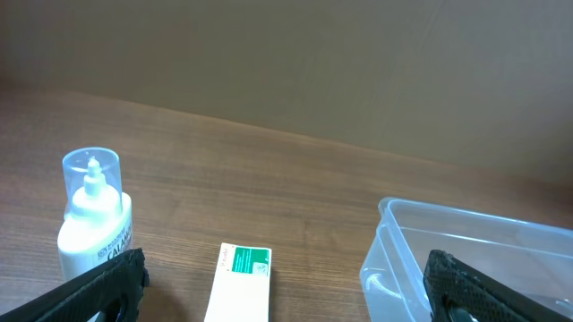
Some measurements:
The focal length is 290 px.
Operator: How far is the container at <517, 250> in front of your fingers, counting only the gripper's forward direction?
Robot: 17.6 cm
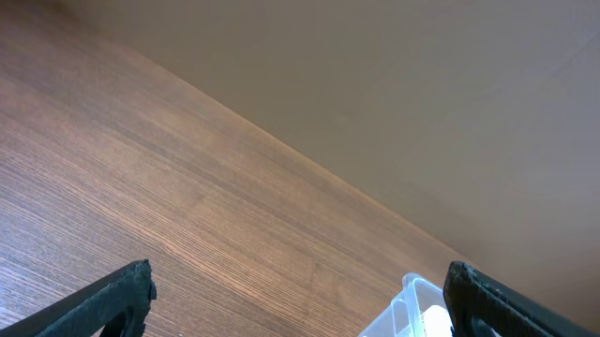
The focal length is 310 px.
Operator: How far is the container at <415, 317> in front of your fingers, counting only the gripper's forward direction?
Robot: 9.7 cm
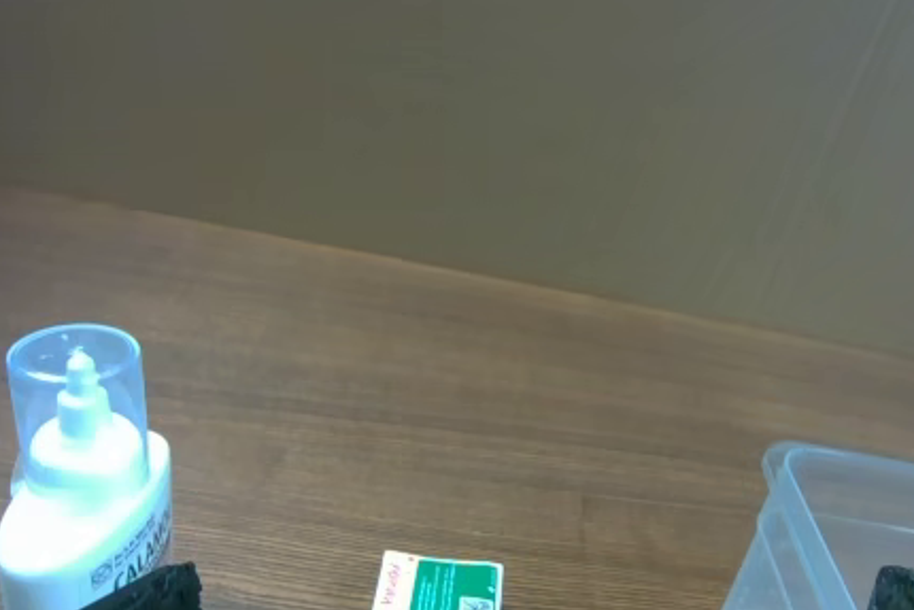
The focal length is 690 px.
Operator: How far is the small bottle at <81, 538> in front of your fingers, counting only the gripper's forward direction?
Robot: 7.3 cm
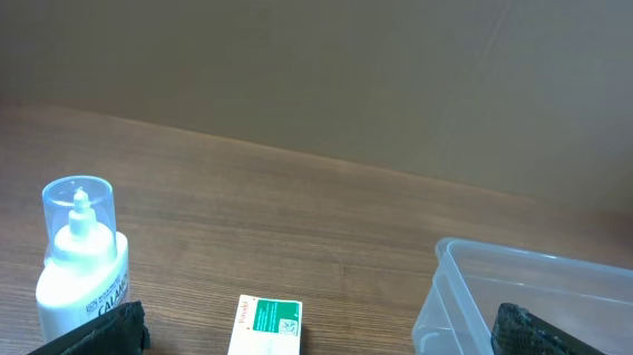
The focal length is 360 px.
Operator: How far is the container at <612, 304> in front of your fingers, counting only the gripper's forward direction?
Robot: 17.6 cm
